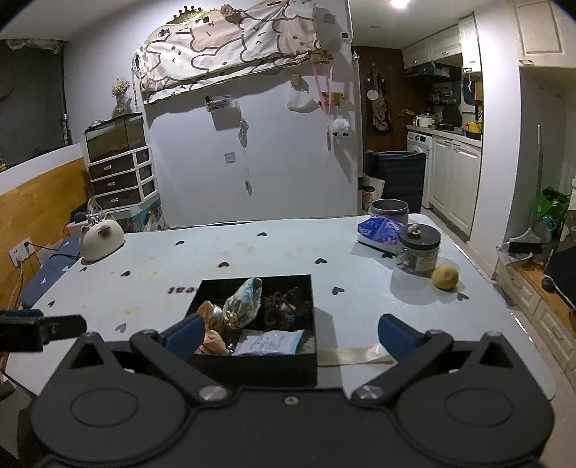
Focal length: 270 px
For this image, determine the depth of the white packet located at column 268, row 342.
(A) 49.8 cm (B) 99.3 cm (C) 35.3 cm (D) 70.3 cm
C
Can you tell how far the yellow lemon located at column 445, row 276 is from the camera?
(A) 47.1 cm (B) 88.2 cm (C) 165.0 cm (D) 308.9 cm
A
The white cat-shaped ornament located at column 101, row 239 is how far from the camera?
(A) 71.0 cm (B) 32.3 cm (C) 47.9 cm (D) 105.2 cm
A
Depth estimate for the spot at column 305, row 164, please.
(A) 63.9 cm (B) 285.5 cm (C) 135.1 cm
C
How far away from the viewer does the spot at column 364, row 63 sit?
(A) 185.2 cm (B) 271.2 cm
B
Give me the depth of the spot at column 290, row 131.
(A) 88.4 cm (B) 61.6 cm (C) 126.9 cm
C
